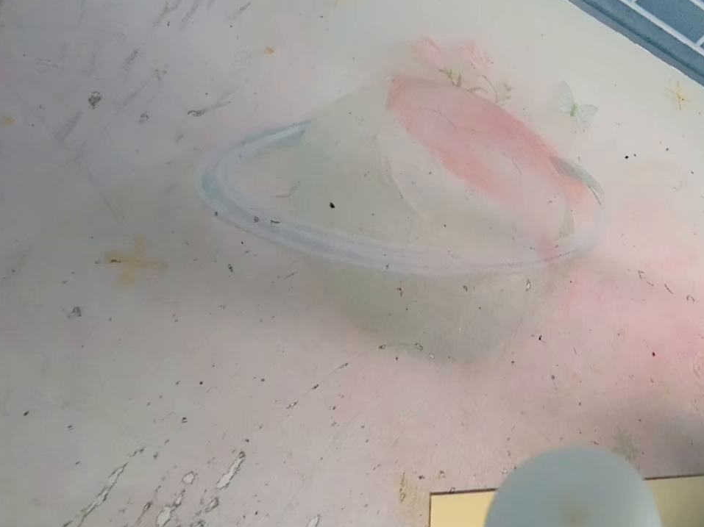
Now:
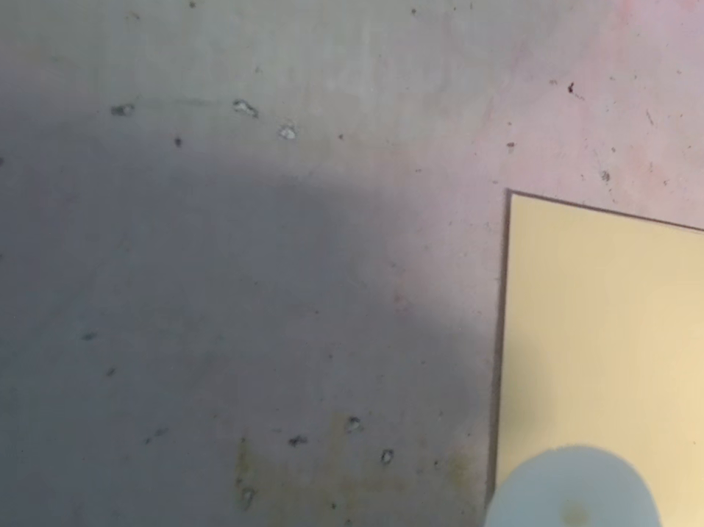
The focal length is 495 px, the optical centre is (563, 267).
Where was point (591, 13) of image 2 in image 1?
[551, 305]
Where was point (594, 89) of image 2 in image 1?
[549, 339]
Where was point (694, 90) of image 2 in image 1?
[597, 338]
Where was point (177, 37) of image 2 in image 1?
[401, 322]
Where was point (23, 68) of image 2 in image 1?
[358, 334]
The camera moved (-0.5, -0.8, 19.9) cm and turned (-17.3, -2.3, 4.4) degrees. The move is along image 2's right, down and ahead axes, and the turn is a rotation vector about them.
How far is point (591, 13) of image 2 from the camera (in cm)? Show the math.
Match in image 1: (551, 305)
Lens distortion: small, but non-square pixels can throw off triangulation
Estimated depth ≈ 15.6 cm
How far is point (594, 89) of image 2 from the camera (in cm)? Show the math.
Match in image 1: (549, 339)
Lens distortion: small, but non-square pixels can throw off triangulation
Estimated depth ≈ 15.3 cm
